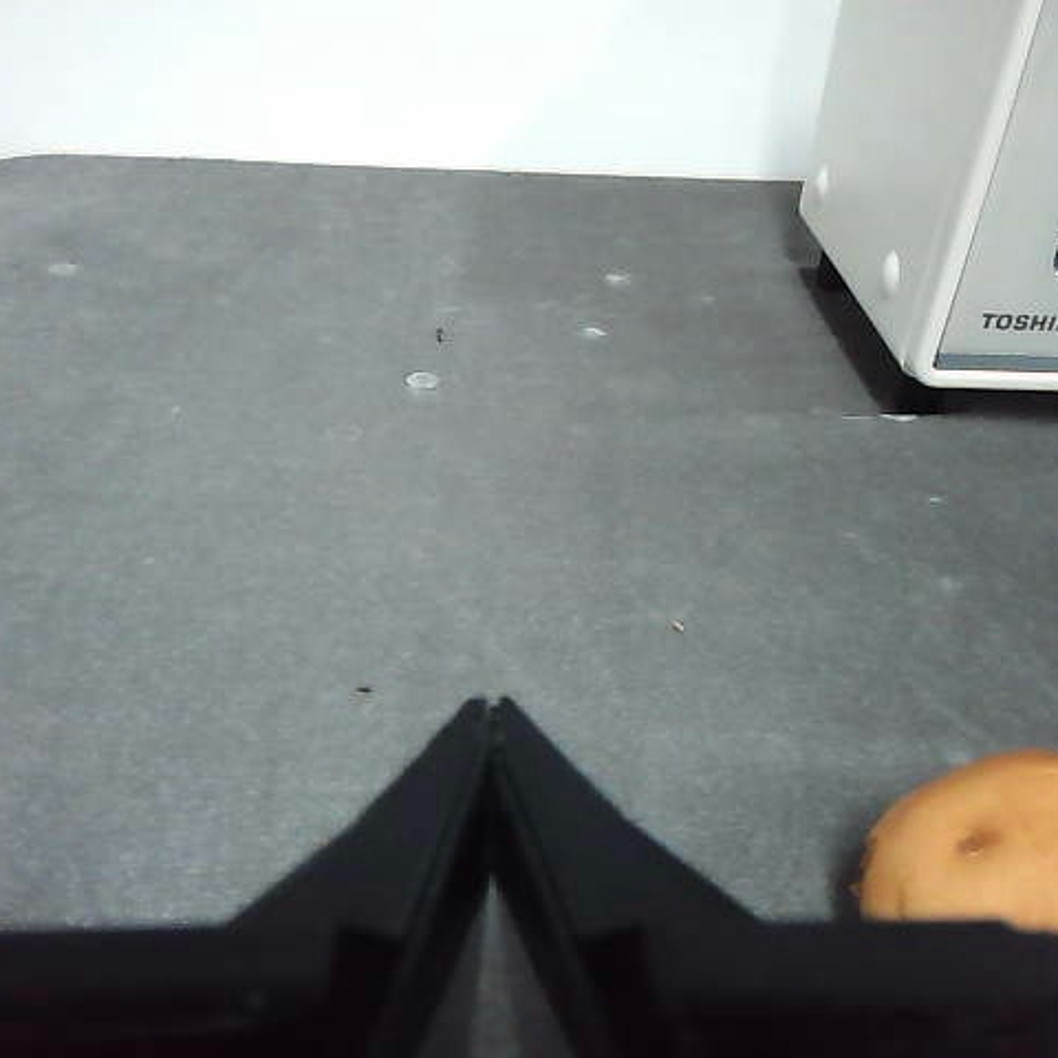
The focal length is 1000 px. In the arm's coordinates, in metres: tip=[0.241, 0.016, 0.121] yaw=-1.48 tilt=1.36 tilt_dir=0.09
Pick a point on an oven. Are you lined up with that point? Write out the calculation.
Oven: pixel (1001, 201)
Where the gripper would land if lowered straight down: below the image
Error right in the image ≈ 0.183 m
Error up in the image ≈ 0.284 m
Image right, in the arm's axes = (cos(yaw), sin(yaw)) = (cos(-1.48), sin(-1.48)) = (0.091, -0.996)
Image up, in the arm's axes = (-sin(yaw), cos(yaw)) = (0.996, 0.091)
Move = error right × image right + error up × image up = 0.183 × (0.091, -0.996) + 0.284 × (0.996, 0.091) = (0.300, -0.156) m
Target = tip + move = (0.241, 0.016) + (0.300, -0.156) = (0.541, -0.140) m
Length of the move = √(0.300² + (-0.156)²) = 0.338 m
Lined up (within 0.02 m)? 0.338 ≥ 0.02, so no
